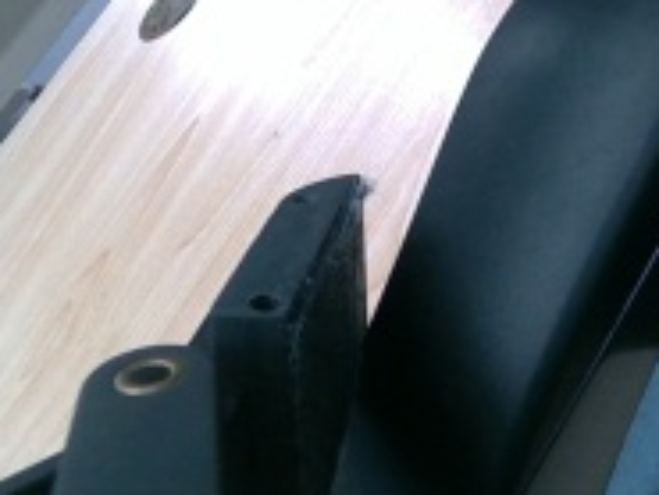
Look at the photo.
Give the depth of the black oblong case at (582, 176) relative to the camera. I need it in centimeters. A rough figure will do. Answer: That's 8 centimeters.
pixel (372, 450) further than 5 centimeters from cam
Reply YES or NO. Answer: YES
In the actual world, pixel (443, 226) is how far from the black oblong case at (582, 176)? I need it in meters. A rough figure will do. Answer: Just about 0.02 meters.
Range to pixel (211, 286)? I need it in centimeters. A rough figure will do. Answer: Maybe 30 centimeters.
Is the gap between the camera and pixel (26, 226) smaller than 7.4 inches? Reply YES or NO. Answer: NO
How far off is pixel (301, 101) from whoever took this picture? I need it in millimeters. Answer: Maybe 324 millimeters.
